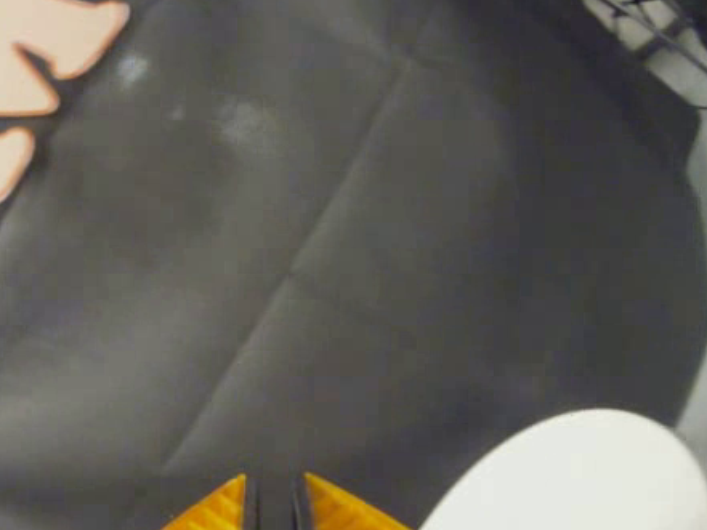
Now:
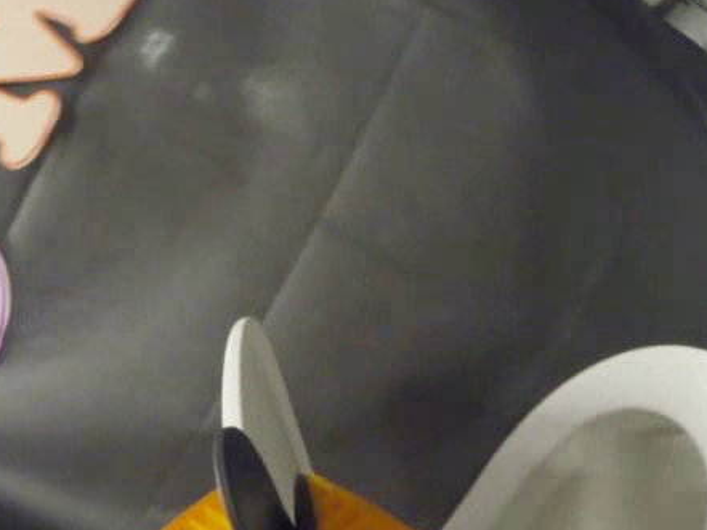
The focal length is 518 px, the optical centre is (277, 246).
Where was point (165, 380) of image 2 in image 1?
[130, 421]
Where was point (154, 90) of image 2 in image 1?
[129, 132]
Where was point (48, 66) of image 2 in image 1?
[24, 102]
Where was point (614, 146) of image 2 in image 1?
[588, 200]
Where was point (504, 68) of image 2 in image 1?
[482, 120]
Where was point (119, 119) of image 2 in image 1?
[92, 161]
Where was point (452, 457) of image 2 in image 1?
[412, 504]
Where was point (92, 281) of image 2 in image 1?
[59, 323]
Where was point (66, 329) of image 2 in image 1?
[31, 366]
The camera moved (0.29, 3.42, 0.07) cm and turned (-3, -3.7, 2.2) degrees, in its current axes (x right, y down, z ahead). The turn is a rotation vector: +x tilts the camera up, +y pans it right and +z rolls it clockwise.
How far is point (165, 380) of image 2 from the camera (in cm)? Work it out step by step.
Match in image 1: (130, 421)
Lens distortion: too large to triangulate
Depth ≈ 53.5 cm
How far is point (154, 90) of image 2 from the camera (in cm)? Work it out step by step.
Match in image 1: (129, 132)
Lens distortion: too large to triangulate
Depth ≈ 57.5 cm
